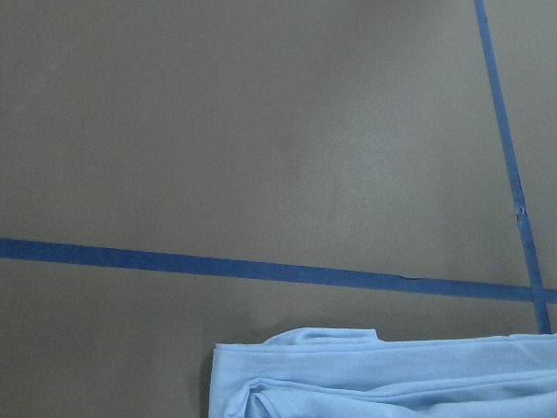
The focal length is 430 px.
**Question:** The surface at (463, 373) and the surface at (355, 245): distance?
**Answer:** about 9.4 cm

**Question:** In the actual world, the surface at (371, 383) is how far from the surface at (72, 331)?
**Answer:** about 15.4 cm

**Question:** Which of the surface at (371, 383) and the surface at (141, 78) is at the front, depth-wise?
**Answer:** the surface at (371, 383)

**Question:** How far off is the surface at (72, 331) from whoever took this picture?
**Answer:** about 21.1 cm

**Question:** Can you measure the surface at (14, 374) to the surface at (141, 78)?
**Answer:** about 17.8 cm

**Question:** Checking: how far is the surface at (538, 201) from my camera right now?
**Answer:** about 32.1 cm

